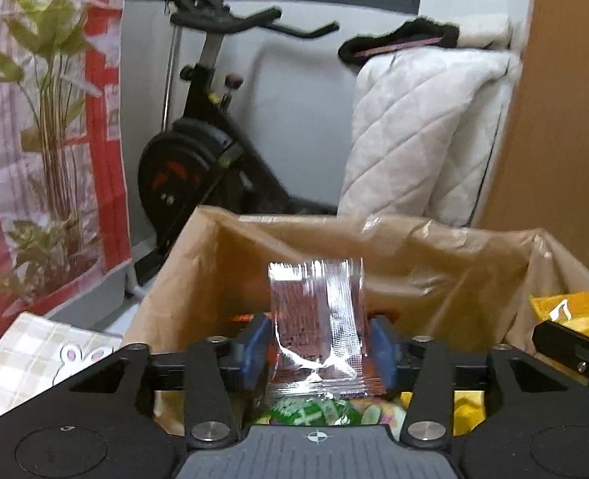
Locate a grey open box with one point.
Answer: No grey open box in view, so I can't say.
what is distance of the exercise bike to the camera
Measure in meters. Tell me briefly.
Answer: From where the picture was taken, the exercise bike is about 1.049 m away.
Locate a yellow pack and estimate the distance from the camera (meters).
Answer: column 572, row 312, 0.155 m
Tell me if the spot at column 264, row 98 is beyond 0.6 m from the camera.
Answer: yes
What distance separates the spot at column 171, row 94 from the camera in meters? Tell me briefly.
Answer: The estimated depth of the spot at column 171, row 94 from the camera is 1.311 m.
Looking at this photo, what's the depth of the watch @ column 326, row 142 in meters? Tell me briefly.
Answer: I don't see the watch anywhere in the frame.
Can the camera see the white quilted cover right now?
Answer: yes
